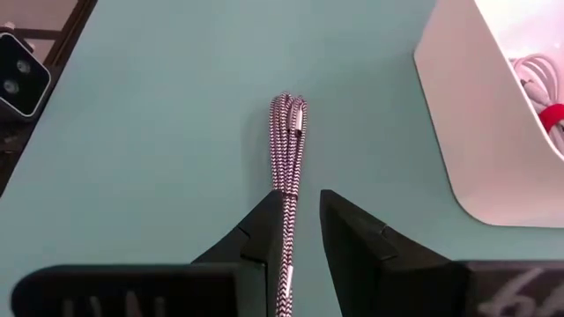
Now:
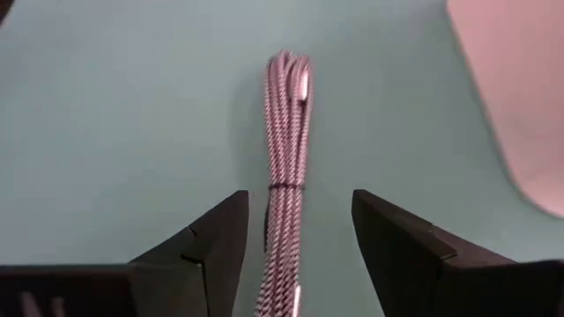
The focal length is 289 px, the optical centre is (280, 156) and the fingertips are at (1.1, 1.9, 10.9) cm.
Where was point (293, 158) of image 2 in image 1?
[291, 173]
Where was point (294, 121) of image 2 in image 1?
[292, 145]
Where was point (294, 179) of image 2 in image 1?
[291, 189]
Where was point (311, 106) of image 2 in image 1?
[305, 135]
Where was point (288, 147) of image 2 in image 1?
[286, 165]
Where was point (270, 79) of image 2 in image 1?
[273, 114]
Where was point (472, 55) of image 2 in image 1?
[429, 98]
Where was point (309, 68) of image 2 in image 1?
[304, 107]
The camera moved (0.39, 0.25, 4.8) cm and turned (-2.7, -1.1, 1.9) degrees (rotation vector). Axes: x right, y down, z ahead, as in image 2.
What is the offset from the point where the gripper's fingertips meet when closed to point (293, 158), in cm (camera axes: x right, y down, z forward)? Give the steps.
In image 1: (291, 173)
Lens distortion: small
With the camera's turn undone = (291, 173) rotated by (2.7, 1.1, -1.9) degrees = (297, 159)
Disparity in x = 297 − 293 = 4 px, too small to triangulate
Estimated depth ≈ 13.9 cm
Right of the camera = (x − centre x) × depth ÷ focal length = (293 − 280) × 13.9 ÷ 289 = 0.6 cm
Down from the camera = (y − centre y) × depth ÷ focal length = (158 − 156) × 13.9 ÷ 289 = 0.1 cm
From the fingertips = (right, down, depth) − fingertips = (0.6, 0.1, 13.9) − (1.1, 1.9, 10.9) = (-0.5, -1.8, 3.0) cm
Is that point where the fingertips would close? no
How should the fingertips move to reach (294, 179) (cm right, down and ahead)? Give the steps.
In image 1: (291, 189)
Lens distortion: small
With the camera's turn undone = (291, 189) rotated by (2.7, 1.1, -1.9) degrees = (297, 175)
Disparity in y = 175 − 179 = -4 px, too small to triangulate
Estimated depth ≈ 13.3 cm
Right of the camera = (x − centre x) × depth ÷ focal length = (294 − 280) × 13.3 ÷ 289 = 0.6 cm
Down from the camera = (y − centre y) × depth ÷ focal length = (179 − 156) × 13.3 ÷ 289 = 1.1 cm
From the fingertips = (right, down, depth) − fingertips = (0.6, 1.1, 13.3) − (1.1, 1.9, 10.9) = (-0.5, -0.8, 2.4) cm
Is that point where the fingertips would close? no
